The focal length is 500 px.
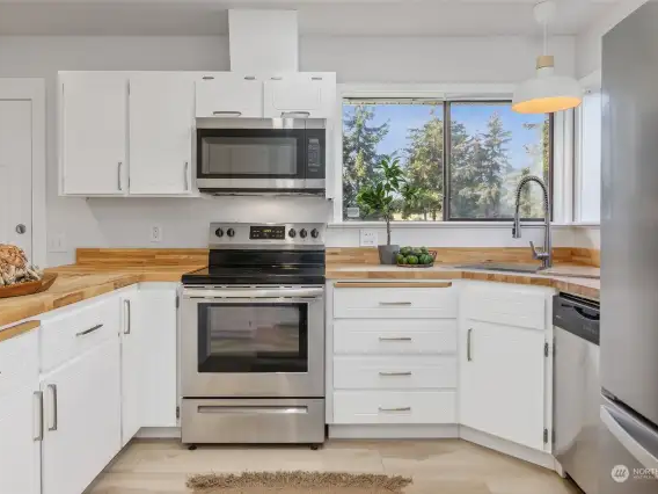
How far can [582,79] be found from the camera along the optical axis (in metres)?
3.12

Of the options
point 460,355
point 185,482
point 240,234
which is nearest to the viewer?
point 185,482

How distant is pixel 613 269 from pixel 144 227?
9.08ft

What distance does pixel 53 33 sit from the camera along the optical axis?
10.6 ft

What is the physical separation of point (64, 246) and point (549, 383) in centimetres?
296

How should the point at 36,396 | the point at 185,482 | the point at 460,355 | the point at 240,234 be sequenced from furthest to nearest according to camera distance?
the point at 240,234
the point at 460,355
the point at 185,482
the point at 36,396

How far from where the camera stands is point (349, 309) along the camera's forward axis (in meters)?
2.64

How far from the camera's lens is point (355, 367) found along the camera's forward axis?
2643 millimetres

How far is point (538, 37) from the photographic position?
3286 mm

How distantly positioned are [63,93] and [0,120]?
721 millimetres

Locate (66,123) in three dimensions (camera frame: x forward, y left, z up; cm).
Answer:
(289, 151, 71)

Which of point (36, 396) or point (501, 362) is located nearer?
point (36, 396)

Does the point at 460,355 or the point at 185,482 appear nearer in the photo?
the point at 185,482

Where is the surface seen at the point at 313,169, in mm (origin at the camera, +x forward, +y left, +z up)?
(2812, 87, 430)

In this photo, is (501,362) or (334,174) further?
(334,174)

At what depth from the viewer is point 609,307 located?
4.20 feet

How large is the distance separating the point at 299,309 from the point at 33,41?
2.51 m

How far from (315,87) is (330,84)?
0.29 feet

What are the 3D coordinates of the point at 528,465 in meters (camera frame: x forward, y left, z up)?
(2.42, -0.96, -1.05)

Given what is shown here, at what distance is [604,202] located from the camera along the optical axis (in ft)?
4.27

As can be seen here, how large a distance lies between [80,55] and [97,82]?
57cm

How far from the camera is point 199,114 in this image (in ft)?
9.43

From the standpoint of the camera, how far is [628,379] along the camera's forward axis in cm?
118
